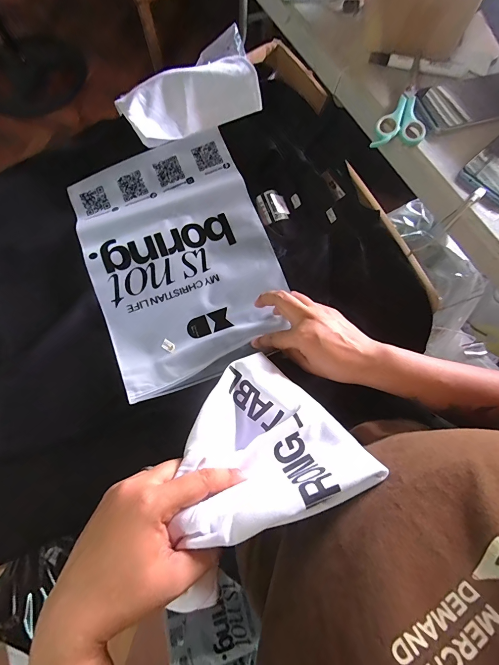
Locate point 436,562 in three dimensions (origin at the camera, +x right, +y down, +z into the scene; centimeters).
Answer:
(10.7, 13.2, 17.8)

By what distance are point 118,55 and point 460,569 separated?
92.02 inches

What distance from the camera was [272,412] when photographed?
0.317 m

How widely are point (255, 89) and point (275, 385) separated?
0.417 metres

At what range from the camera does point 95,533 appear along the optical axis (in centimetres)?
22.0

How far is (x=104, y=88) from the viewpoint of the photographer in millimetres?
1368

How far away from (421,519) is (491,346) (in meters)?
0.646

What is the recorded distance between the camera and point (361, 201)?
0.480 metres

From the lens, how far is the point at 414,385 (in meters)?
0.321

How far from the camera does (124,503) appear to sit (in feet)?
0.731

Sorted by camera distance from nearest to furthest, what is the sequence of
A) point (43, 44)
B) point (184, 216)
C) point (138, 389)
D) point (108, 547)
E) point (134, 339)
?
point (108, 547) → point (138, 389) → point (134, 339) → point (184, 216) → point (43, 44)

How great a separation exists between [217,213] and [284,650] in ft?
1.480

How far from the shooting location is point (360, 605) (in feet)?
0.576

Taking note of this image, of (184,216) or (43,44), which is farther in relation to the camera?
(43,44)

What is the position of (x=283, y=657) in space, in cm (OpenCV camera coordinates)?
(2.1, 19.8, 18.9)

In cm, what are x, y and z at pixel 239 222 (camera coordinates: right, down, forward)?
(-1.4, -15.6, 44.1)

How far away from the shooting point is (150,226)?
17.02 inches

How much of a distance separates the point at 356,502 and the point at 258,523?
0.076 m

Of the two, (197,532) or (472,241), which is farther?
(472,241)

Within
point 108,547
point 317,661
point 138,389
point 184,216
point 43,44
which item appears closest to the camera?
point 317,661

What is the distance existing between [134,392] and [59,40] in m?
2.109

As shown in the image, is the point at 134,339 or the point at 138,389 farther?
the point at 134,339

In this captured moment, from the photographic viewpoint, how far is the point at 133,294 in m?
0.412
